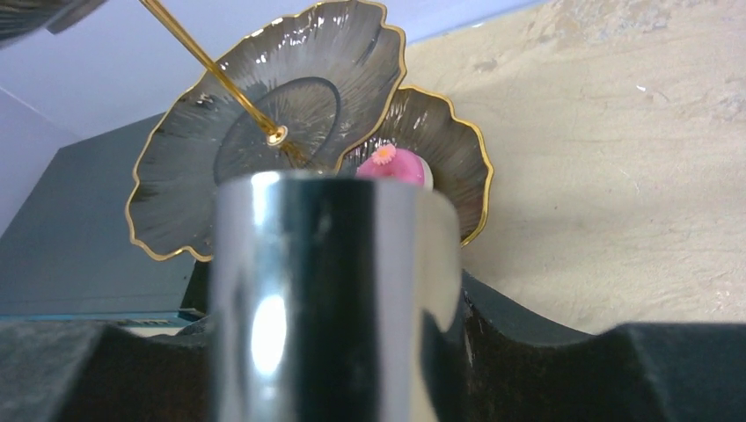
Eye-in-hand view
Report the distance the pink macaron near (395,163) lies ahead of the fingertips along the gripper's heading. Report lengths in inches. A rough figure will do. 5 inches
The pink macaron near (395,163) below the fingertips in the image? no
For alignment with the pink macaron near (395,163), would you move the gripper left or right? right
